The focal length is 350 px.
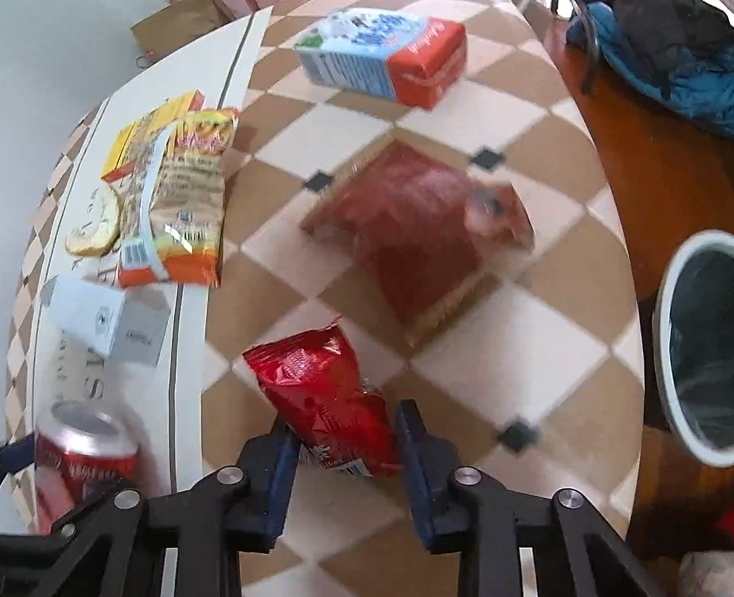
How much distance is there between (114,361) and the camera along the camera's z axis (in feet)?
0.564

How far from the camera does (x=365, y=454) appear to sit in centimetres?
10.3

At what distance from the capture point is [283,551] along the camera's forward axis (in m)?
0.119

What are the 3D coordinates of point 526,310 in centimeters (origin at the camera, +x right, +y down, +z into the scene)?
(5.9, 0.4, 12.1)

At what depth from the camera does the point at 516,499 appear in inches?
2.79

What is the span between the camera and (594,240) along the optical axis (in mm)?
119

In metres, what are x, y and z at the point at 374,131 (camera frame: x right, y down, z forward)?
(0.005, -0.083, 0.160)

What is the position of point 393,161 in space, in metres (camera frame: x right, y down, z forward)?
(0.012, -0.059, 0.143)

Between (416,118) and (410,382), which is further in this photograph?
(416,118)

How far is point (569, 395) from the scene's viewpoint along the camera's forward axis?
0.356 ft

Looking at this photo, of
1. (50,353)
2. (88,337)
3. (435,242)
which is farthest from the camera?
(50,353)

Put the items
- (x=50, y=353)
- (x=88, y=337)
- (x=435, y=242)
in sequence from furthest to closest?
(x=50, y=353) → (x=88, y=337) → (x=435, y=242)

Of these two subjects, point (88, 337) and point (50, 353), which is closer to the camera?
point (88, 337)

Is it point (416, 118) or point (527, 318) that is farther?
point (416, 118)

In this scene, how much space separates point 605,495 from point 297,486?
124 mm

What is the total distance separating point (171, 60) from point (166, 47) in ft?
2.358

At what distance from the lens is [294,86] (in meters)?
0.187

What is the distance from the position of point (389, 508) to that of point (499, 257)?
0.343 ft

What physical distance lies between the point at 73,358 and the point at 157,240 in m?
0.138

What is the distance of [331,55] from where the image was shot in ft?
0.484

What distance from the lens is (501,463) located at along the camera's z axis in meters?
0.109

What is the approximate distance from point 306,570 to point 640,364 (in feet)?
0.533

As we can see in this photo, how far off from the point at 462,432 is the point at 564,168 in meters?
0.119
